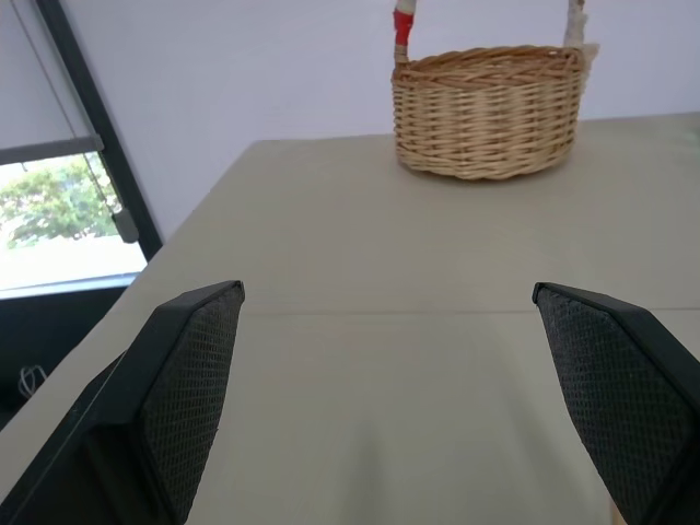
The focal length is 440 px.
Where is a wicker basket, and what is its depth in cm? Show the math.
Location: (489, 107)
Edge pixels: (392, 90), (583, 90)
Apparent size = 583 − 392 = 191 px
Actual size ≈ 19.0 cm
Distance = focal length × actual size / apparent size = 440 × 19.0 / 191 = 43.8 cm
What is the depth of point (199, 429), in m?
0.074
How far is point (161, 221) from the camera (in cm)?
103.2
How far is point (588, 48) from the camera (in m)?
0.436
